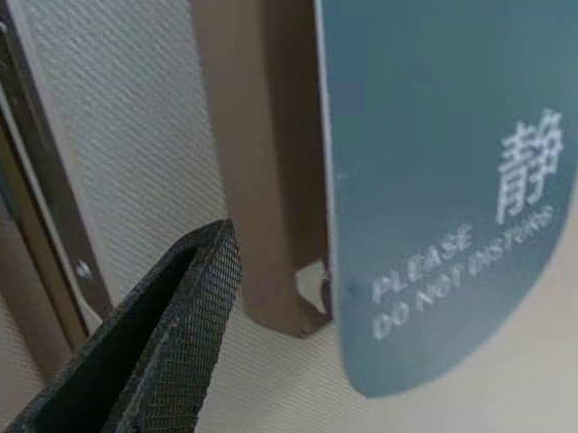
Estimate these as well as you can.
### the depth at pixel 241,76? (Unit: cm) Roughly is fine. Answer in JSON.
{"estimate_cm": 15}

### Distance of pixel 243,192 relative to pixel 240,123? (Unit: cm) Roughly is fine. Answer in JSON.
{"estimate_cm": 2}

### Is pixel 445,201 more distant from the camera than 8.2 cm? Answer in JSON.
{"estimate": true}

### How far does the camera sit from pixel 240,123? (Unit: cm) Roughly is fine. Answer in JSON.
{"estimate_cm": 16}

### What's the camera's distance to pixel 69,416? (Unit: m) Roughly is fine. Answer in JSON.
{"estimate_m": 0.09}

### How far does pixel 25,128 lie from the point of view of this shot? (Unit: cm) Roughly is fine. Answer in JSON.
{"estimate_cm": 16}

